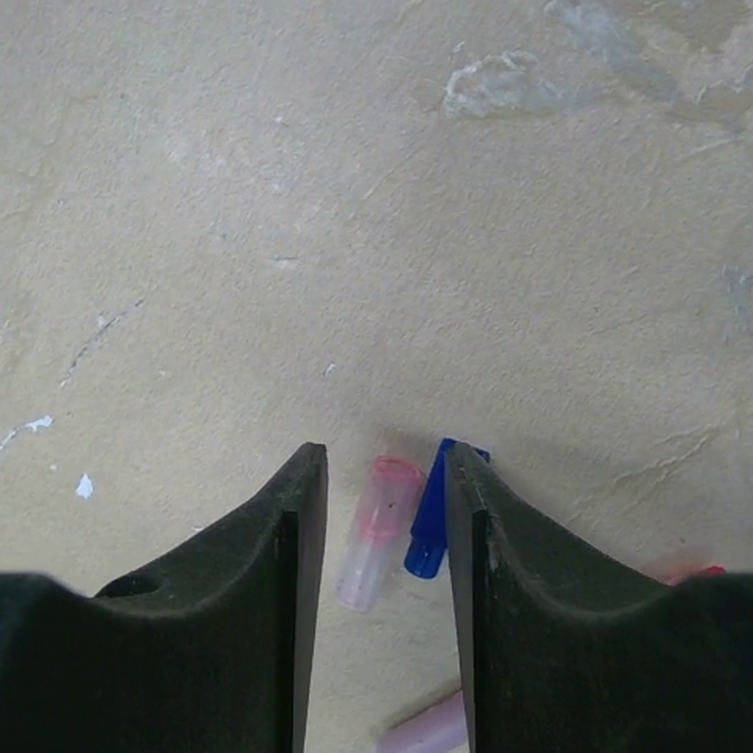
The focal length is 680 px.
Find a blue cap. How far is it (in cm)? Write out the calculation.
Location: (427, 545)
Edges: (421, 576), (449, 437)
Size in pixels = sqrt((449 - 421)^2 + (576 - 437)^2) = 142 px
Real size: about 3.6 cm
Depth = focal length * real size / size in pixels = 680 * 3.6 / 142 = 17.2 cm
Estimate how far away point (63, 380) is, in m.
0.19
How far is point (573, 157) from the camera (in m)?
0.15
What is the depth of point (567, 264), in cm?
15.4
